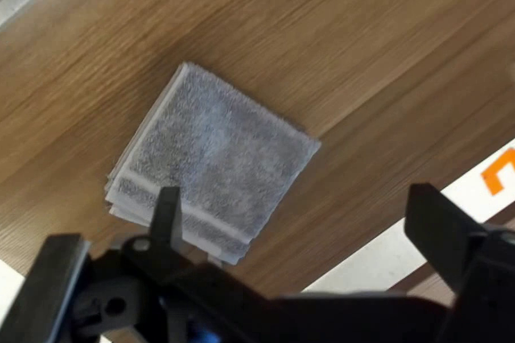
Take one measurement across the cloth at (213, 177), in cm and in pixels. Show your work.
Actual size: about 16.7 cm
Edge pixels: (138, 128), (271, 214)
Apparent size = sqrt((271 - 138)^2 + (214 - 128)^2) = 158 px
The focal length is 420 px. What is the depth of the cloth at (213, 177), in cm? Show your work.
Distance = focal length * actual size / apparent size = 420 * 16.7 / 158 = 44.4 cm
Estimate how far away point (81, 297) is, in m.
0.102
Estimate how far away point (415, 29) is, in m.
0.428
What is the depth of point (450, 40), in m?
0.437
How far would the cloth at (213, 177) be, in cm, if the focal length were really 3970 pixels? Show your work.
Distance = focal length * actual size / apparent size = 3970 * 16.7 / 158 = 419.6 cm
